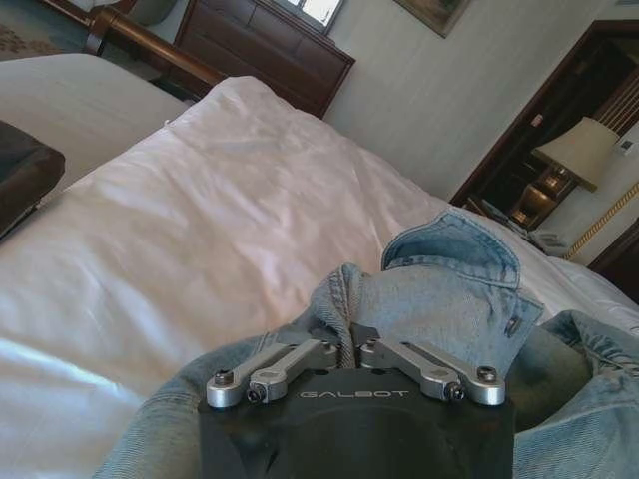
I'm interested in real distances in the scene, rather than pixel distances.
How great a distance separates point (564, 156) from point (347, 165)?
1787 millimetres

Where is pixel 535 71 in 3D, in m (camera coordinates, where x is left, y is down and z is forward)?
(-1.854, -1.501, 3.368)

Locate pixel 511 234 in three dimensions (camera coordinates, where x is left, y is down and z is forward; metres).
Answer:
(-0.767, -0.044, 1.577)

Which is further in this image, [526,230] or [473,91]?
[473,91]

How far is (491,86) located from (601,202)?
1.552 m

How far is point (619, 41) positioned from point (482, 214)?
1987mm

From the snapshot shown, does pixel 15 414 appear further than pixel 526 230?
No

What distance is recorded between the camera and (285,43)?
2.744 meters

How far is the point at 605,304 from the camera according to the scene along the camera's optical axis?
1616mm

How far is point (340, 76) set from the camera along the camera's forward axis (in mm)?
2871

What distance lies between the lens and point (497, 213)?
2461 mm

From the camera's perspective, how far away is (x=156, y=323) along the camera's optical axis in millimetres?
331

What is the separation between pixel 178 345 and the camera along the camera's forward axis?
1.091 ft

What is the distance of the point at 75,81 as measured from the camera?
108.6 cm

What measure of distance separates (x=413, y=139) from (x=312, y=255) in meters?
3.290

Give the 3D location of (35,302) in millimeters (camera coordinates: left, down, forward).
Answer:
(202, 41, 276)

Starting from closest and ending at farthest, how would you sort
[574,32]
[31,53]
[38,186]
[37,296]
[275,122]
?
[37,296], [38,186], [275,122], [31,53], [574,32]

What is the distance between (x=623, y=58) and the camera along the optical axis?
3124mm

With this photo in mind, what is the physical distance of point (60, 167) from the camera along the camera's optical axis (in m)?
0.399

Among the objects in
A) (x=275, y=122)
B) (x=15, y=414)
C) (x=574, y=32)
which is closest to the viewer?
(x=15, y=414)

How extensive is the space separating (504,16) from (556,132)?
1060 millimetres

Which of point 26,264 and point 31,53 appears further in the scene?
point 31,53

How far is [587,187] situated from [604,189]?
0.377 feet
